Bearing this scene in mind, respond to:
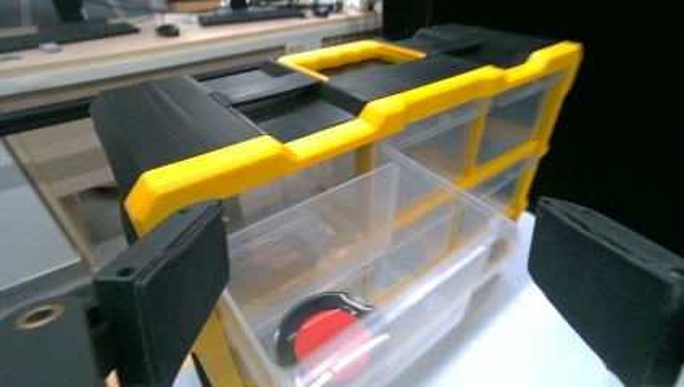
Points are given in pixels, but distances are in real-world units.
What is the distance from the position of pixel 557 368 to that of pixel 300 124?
0.406 m

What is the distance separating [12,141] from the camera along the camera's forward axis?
3.420ft

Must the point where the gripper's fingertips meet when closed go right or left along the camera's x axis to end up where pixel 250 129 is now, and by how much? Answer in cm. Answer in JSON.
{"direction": "left", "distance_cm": 5.8}

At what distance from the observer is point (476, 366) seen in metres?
0.399

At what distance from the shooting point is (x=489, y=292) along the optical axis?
18.98 inches

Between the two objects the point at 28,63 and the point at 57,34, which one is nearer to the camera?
the point at 28,63

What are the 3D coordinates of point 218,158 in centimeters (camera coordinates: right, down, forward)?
(-5.7, -1.6, 16.0)

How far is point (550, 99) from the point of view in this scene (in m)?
0.358

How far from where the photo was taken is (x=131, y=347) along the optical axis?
62mm

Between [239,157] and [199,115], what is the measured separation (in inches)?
2.40

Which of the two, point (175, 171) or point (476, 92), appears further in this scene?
point (476, 92)

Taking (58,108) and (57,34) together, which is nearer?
(58,108)

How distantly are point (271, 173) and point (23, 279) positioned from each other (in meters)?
1.569

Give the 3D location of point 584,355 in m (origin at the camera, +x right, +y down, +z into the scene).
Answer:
(0.284, 0.189, 0.406)

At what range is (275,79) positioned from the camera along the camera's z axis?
25.8 centimetres

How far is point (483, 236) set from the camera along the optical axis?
0.566ft

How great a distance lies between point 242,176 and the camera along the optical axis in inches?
6.41

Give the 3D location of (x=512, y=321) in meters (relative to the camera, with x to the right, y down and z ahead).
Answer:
(0.217, 0.164, 0.445)

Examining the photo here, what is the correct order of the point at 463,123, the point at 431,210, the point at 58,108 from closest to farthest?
the point at 431,210 < the point at 463,123 < the point at 58,108

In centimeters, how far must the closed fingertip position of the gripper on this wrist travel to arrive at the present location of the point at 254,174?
7.6

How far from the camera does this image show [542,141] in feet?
1.263

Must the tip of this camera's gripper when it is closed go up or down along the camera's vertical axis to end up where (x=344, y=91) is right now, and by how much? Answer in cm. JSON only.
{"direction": "up", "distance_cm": 7.5}

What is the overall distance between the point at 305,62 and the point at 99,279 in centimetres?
28.1

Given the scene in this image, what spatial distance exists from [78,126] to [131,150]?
122.5cm

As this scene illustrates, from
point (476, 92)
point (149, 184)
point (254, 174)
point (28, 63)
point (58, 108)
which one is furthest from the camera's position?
point (28, 63)

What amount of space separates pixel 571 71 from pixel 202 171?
0.362 metres

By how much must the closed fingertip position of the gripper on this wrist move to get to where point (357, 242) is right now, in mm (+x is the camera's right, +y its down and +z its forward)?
(0, 24, 110)
